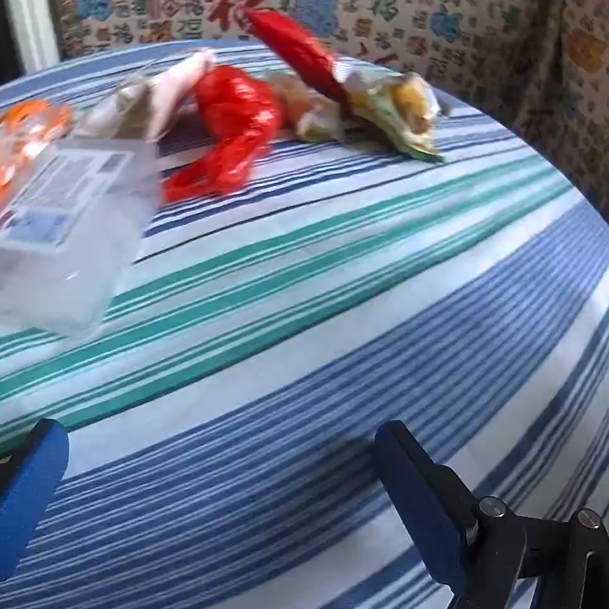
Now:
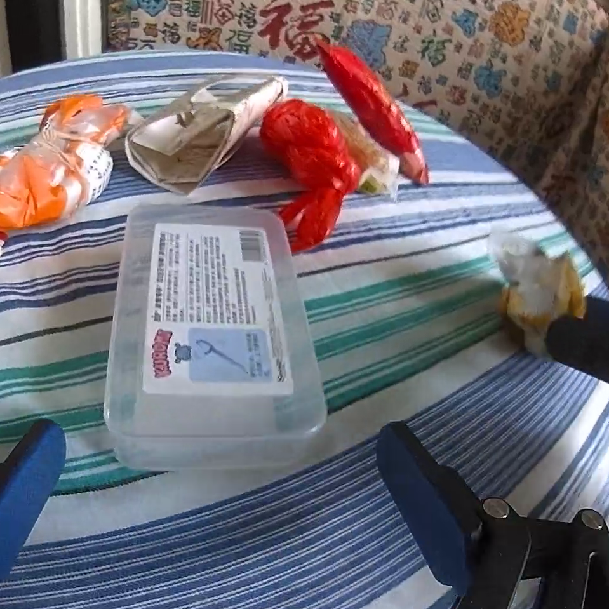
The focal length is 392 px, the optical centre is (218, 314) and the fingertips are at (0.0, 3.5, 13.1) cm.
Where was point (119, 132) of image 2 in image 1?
[64, 129]
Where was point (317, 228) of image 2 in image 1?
[218, 174]
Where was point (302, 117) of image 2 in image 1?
[214, 77]
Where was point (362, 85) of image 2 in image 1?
[295, 41]
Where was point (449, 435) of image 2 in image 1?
[418, 355]
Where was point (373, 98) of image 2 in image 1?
[307, 51]
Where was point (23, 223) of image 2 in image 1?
out of view
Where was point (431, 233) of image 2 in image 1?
[383, 168]
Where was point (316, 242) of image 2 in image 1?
[234, 188]
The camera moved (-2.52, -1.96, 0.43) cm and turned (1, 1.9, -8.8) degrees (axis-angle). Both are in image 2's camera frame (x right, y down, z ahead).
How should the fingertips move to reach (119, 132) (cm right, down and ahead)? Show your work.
Match in image 1: (64, 129)
Lens distortion: too large to triangulate
Depth: about 19.0 cm
Right of the camera: about -5.4 cm
Down from the camera: about -9.8 cm
Offset = (right, down, depth) - fingertips = (-5.4, -9.8, 19.0) - (0.0, 3.5, 13.1) = (-5.4, -13.3, 5.9) cm
Between the fingers? no
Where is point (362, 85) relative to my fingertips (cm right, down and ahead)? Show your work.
Match in image 1: (295, 41)
Lens distortion: too large to triangulate
Depth: about 22.2 cm
Right of the camera: about 9.9 cm
Down from the camera: about -15.7 cm
Offset = (right, down, depth) - fingertips = (9.9, -15.7, 22.2) - (0.0, 3.5, 13.1) = (9.9, -19.2, 9.1) cm
Between the fingers? no
